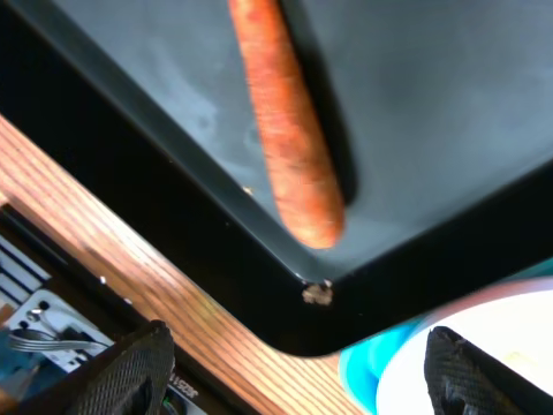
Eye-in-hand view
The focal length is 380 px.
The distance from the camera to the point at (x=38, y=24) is 17 centimeters.
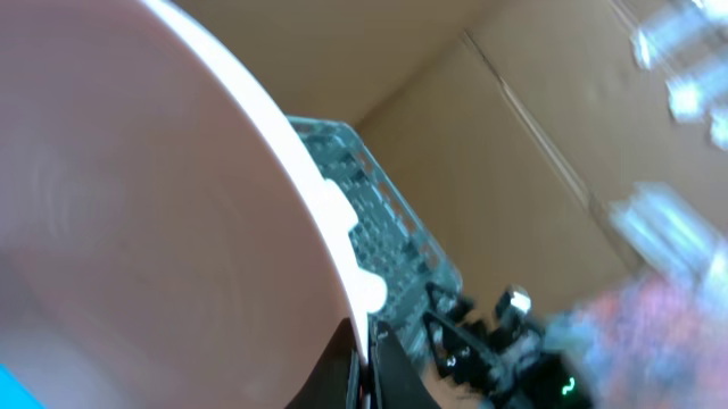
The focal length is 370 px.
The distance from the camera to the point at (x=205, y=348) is 12 centimeters.
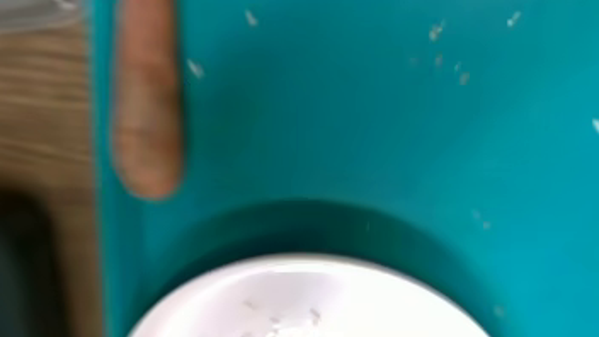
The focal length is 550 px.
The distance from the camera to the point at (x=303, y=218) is 23 centimeters.
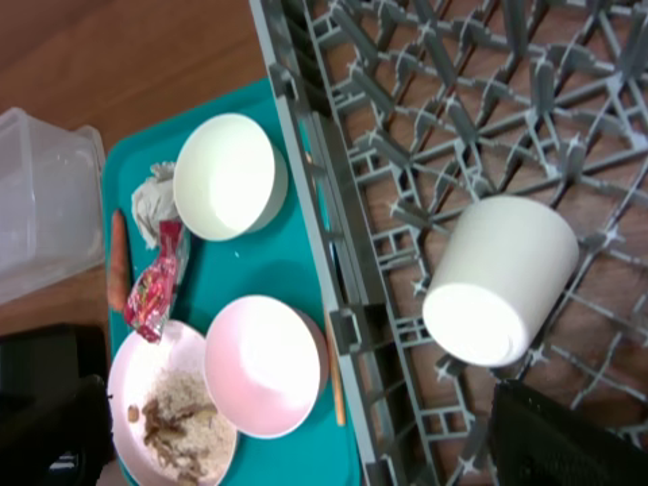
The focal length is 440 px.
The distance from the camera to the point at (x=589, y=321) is 30 centimeters.
